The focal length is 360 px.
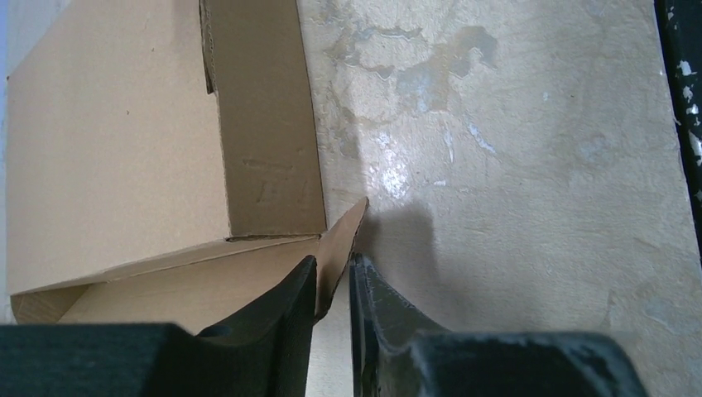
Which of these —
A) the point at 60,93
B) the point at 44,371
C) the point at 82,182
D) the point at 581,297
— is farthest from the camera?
the point at 60,93

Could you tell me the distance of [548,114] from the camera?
0.448 ft

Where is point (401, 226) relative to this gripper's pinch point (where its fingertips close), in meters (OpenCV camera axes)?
(0.029, -0.012, 0.018)

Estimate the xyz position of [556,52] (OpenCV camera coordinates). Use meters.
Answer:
(0.077, -0.057, 0.136)

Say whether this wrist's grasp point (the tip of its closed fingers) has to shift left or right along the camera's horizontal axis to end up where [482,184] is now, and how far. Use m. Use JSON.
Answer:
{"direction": "right", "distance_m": 0.060}

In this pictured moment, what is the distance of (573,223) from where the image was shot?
0.427ft

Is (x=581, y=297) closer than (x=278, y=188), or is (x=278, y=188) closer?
(x=581, y=297)

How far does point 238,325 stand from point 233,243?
0.256ft

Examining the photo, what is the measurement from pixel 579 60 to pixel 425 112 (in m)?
0.062

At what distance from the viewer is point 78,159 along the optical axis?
0.694 feet

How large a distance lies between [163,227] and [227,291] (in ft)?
0.236

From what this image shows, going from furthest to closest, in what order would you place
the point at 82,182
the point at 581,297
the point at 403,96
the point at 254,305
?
the point at 82,182 > the point at 403,96 > the point at 581,297 > the point at 254,305

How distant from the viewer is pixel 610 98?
126 millimetres

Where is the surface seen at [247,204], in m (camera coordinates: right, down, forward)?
(-0.044, 0.002, 0.146)

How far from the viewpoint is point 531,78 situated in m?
0.140

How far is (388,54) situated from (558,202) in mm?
103

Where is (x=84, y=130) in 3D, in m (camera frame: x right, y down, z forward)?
(-0.159, -0.041, 0.208)

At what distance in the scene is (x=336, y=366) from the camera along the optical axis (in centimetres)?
18.0

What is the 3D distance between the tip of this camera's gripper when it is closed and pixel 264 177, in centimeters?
4.8

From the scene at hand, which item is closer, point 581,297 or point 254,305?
point 254,305

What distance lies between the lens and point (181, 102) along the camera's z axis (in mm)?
157

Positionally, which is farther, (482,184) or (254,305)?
(482,184)

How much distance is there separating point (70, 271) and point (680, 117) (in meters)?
0.299

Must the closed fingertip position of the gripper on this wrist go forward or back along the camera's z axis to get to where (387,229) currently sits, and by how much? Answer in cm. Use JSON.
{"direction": "forward", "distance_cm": 2.2}

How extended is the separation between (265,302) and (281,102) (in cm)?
11.2

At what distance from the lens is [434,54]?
0.163 m

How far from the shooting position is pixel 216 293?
0.221 metres
